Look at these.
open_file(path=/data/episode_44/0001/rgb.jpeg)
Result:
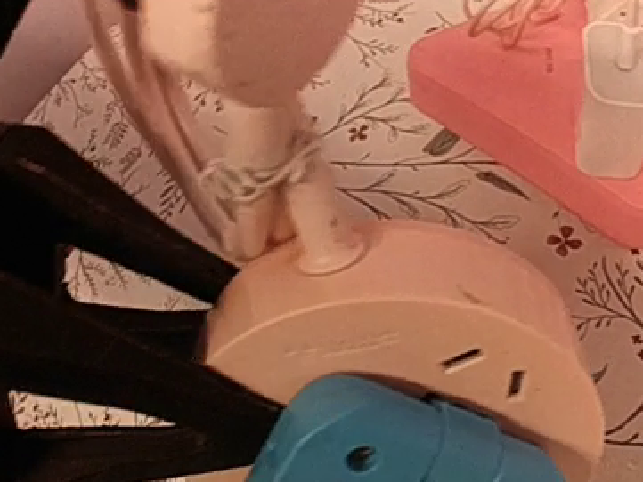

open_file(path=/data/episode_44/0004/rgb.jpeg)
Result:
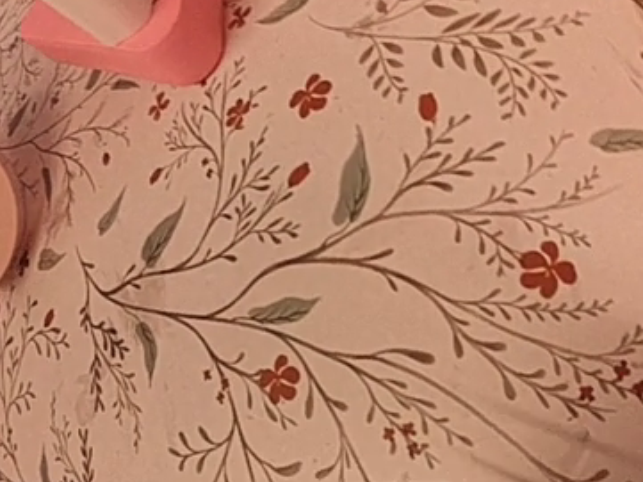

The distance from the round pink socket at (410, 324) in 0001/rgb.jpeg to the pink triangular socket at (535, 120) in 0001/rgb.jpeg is 6.1 inches.
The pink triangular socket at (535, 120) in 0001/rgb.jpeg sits 9.0 inches from the camera.
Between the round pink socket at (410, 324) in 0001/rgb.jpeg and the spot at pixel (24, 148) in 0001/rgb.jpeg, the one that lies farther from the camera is the spot at pixel (24, 148) in 0001/rgb.jpeg.
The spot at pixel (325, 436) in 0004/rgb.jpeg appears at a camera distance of 6.6 inches.
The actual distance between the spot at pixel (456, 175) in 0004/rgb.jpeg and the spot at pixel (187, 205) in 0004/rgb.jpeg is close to 4.5 inches.
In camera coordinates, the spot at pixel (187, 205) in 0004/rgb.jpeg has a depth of 9.2 inches.
